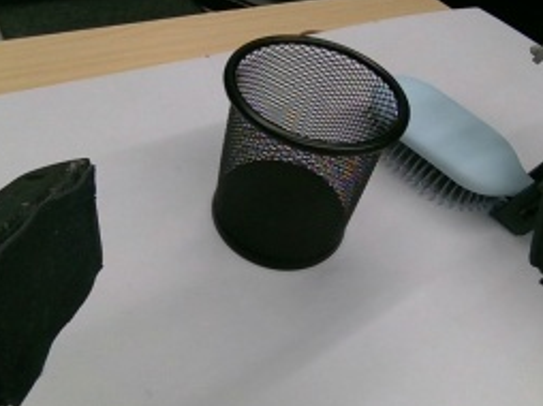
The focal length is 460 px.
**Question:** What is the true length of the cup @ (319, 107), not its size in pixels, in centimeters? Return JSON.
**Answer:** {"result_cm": 12.7}

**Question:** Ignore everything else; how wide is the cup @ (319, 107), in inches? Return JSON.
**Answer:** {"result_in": 2.9}

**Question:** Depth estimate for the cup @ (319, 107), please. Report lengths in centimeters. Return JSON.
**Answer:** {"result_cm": 27.5}

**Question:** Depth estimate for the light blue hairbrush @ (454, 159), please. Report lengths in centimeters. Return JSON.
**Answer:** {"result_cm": 30.2}

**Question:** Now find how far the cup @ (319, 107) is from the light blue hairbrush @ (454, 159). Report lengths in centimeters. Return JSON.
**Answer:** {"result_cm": 9.9}

